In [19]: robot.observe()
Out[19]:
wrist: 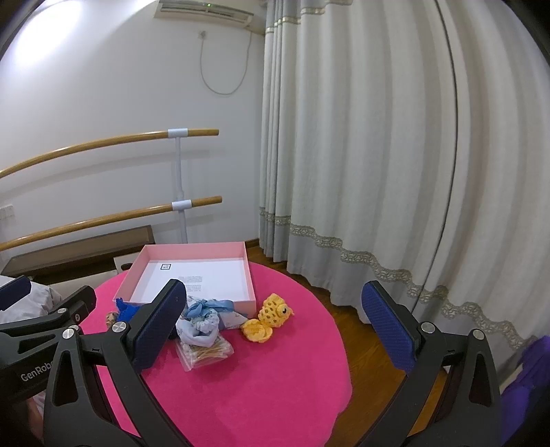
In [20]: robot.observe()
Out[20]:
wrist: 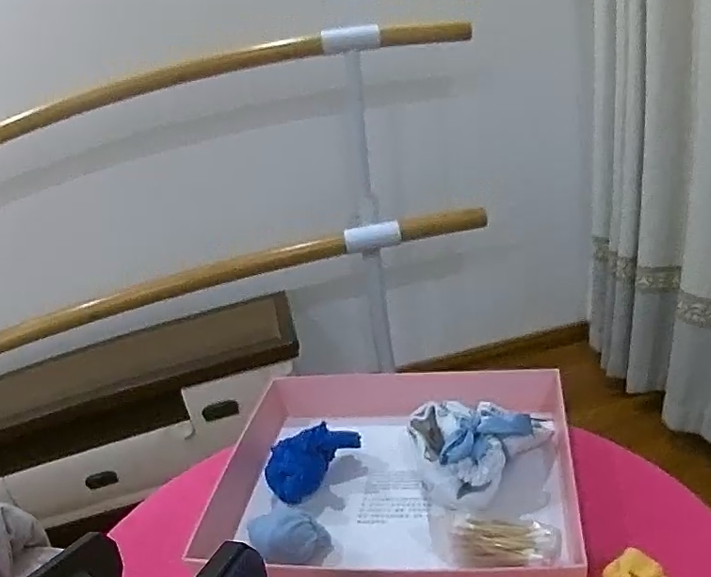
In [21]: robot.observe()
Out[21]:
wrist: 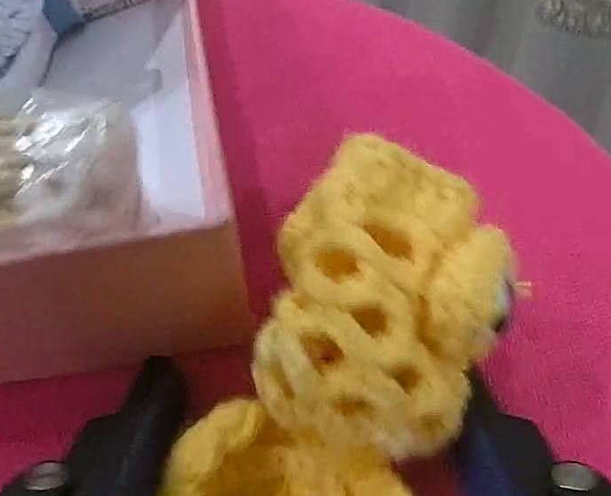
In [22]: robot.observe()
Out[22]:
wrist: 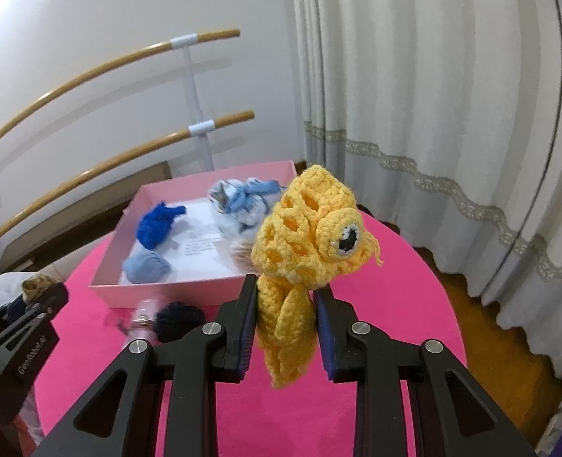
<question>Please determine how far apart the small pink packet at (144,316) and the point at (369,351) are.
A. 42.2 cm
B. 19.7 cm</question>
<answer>B.</answer>
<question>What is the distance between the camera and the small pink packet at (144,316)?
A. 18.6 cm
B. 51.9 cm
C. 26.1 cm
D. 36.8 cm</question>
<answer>A.</answer>
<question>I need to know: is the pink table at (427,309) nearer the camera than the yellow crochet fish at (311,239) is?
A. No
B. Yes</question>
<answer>A.</answer>
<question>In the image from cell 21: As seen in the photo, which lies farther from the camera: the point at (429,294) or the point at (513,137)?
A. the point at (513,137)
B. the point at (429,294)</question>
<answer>A.</answer>
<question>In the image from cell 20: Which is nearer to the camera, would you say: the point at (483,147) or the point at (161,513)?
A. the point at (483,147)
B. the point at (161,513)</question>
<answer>B.</answer>
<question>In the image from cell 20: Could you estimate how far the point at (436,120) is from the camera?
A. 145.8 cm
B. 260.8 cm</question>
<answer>A.</answer>
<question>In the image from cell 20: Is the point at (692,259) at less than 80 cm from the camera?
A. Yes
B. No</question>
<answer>B.</answer>
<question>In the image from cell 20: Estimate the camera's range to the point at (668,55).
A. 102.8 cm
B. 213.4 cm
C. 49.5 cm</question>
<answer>A.</answer>
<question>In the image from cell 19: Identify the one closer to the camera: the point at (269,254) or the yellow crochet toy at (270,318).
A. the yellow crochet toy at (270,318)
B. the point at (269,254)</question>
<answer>A.</answer>
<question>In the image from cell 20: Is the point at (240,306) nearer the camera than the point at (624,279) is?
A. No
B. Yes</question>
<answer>A.</answer>
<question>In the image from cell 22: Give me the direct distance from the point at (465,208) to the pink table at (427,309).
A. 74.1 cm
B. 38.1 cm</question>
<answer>A.</answer>
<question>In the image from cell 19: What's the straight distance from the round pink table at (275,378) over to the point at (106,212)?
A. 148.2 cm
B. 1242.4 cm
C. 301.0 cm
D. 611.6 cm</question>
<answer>A.</answer>
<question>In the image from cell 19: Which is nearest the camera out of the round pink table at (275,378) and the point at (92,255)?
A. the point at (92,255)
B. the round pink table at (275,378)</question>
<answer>B.</answer>
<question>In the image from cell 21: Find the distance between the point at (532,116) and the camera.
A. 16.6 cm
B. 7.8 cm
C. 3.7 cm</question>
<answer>A.</answer>
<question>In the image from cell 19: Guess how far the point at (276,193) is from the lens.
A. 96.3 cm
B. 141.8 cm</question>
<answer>B.</answer>
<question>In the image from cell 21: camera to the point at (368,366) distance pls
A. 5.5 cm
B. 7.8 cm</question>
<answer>B.</answer>
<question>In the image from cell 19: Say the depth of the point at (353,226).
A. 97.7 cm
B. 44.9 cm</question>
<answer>A.</answer>
